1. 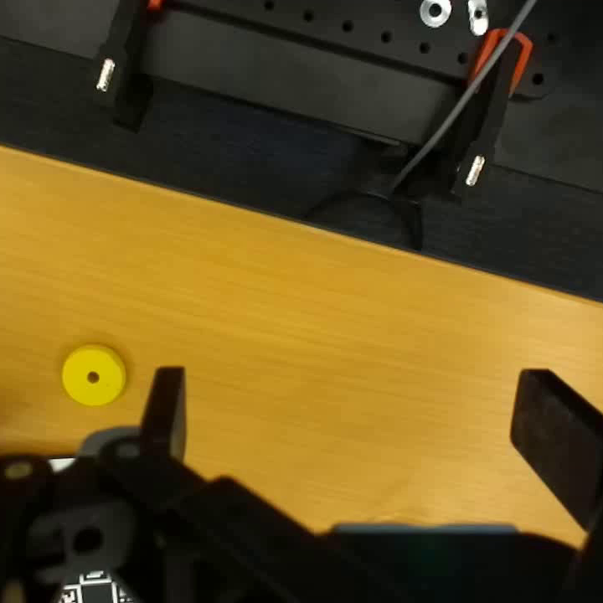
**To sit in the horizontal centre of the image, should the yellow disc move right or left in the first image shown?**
Right.

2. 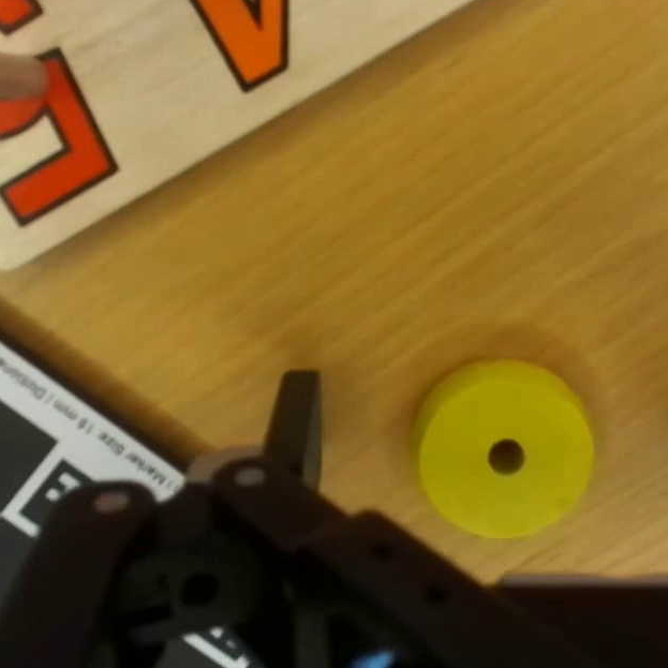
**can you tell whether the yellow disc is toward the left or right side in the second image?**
Right.

